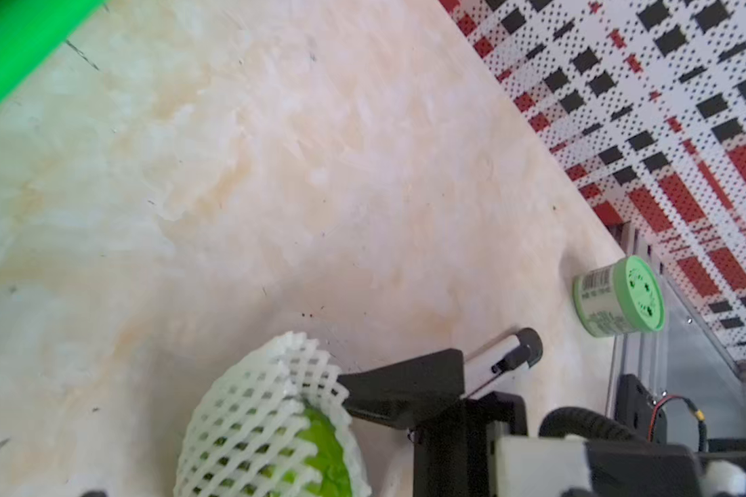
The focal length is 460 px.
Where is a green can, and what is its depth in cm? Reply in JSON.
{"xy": [617, 292], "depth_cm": 41.4}
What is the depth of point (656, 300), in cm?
43.5
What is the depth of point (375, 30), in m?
0.39
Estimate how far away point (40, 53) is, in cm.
13.5
